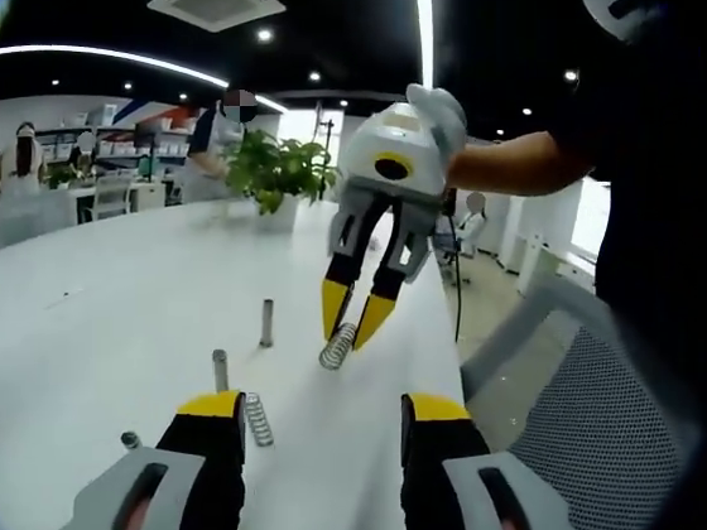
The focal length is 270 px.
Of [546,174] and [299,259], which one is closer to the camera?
[546,174]

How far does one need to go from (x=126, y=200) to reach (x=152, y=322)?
282.2 centimetres

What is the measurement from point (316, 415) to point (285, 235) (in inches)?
26.08

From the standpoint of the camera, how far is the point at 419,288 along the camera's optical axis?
54.8cm

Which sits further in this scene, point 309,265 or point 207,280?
point 309,265

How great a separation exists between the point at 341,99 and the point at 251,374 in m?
5.682

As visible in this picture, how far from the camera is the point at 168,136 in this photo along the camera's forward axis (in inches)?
147.36

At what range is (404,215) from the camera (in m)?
0.206

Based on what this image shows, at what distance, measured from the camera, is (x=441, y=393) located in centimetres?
25.6

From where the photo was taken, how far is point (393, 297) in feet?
0.649

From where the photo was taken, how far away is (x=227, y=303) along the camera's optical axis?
355 mm

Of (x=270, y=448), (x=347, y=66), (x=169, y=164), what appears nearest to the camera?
(x=270, y=448)

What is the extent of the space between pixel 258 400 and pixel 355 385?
3.91 inches

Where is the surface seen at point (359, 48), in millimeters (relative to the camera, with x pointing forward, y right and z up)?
(2887, 161, 3082)

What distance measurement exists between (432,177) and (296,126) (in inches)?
234.42

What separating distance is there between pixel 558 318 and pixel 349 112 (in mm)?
5720

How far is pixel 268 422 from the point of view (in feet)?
0.611

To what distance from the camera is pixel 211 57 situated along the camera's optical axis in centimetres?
288.0

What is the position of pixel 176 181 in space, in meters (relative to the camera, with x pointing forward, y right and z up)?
(3.476, -2.831, 1.391)

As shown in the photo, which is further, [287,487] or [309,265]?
[309,265]

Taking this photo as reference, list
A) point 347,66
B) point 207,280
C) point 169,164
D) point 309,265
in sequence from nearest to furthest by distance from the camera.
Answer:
1. point 207,280
2. point 309,265
3. point 347,66
4. point 169,164

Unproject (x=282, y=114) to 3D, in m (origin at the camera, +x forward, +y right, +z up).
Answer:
(5.036, -1.492, 3.321)

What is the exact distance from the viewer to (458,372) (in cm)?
29.1
